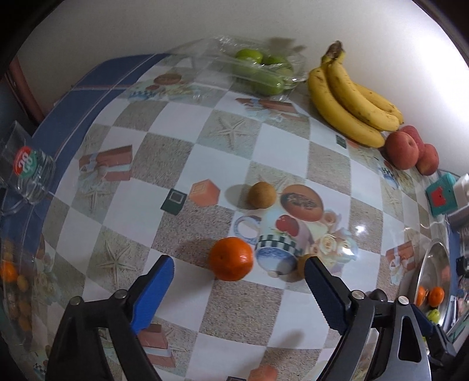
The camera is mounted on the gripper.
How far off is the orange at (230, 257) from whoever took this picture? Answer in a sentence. The orange at (230, 257) sits 13.1 centimetres from the camera.
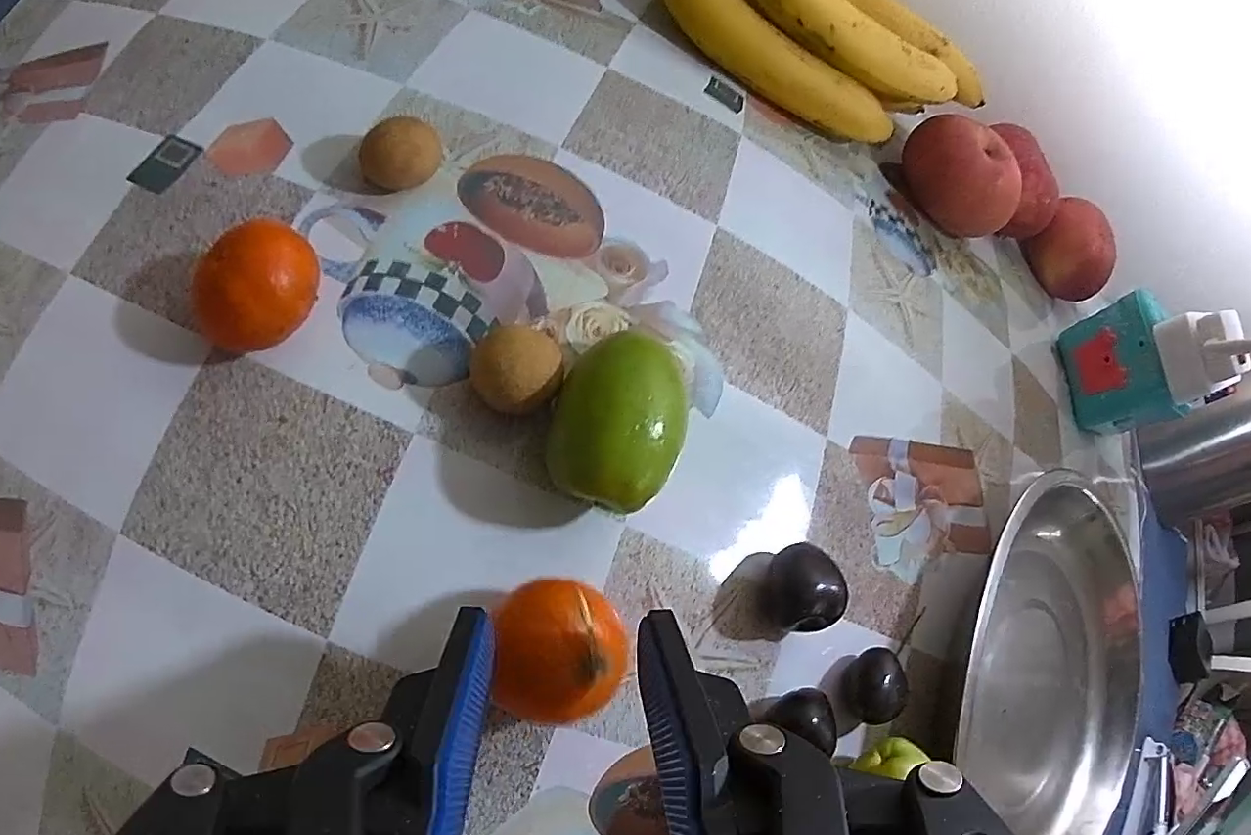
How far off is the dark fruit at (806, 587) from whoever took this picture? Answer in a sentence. The dark fruit at (806, 587) sits 16.6 centimetres from the camera.
